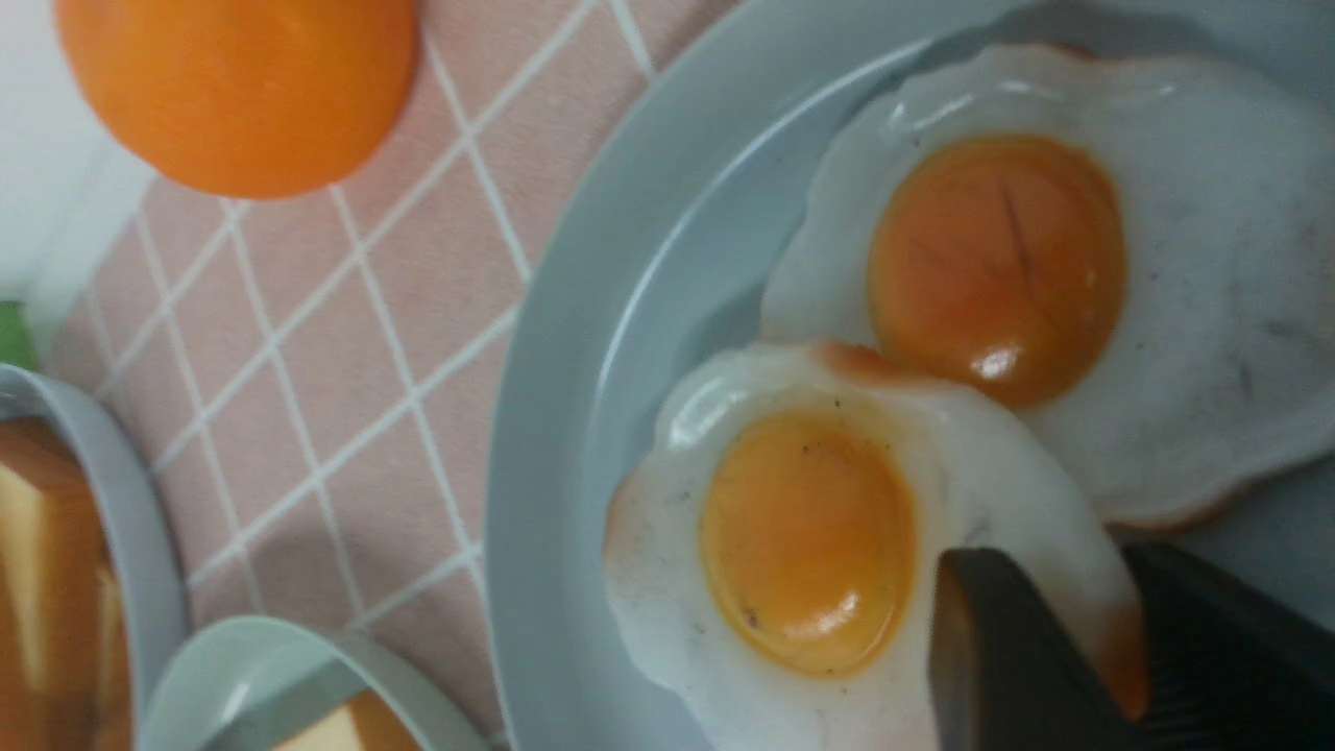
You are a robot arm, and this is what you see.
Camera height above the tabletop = 137 mm.
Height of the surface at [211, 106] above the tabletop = 38 mm.
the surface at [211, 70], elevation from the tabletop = 41 mm.
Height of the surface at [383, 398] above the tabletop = 0 mm.
